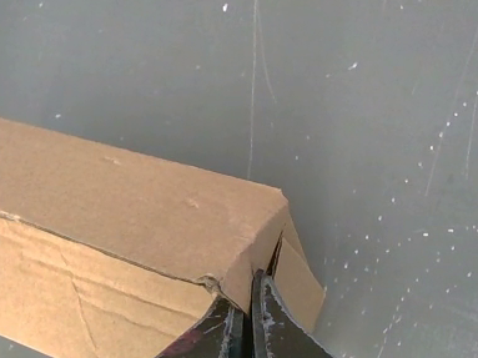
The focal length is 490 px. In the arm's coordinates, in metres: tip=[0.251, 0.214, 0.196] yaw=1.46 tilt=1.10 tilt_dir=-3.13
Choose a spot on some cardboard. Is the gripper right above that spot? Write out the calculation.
Cardboard: at (76, 247)
Going straight down, the gripper lands at: (316, 307)
Error right in the picture ≈ -0.058 m
Error up in the picture ≈ 0.013 m
Picture right, in the arm's axes = (cos(yaw), sin(yaw)) = (cos(1.46), sin(1.46)) = (0.111, 0.994)
Picture up, in the arm's axes = (-sin(yaw), cos(yaw)) = (-0.994, 0.111)
Move = error right × picture right + error up × picture up = -0.058 × (0.111, 0.994) + 0.013 × (-0.994, 0.111) = (-0.019, -0.056) m
Goal = tip + move = (0.251, 0.214) + (-0.019, -0.056) = (0.232, 0.158) m
Distance to move = √((-0.019)² + (-0.056)²) = 0.059 m
Lined up (within 0.02 m)? 0.059 ≥ 0.02, so no
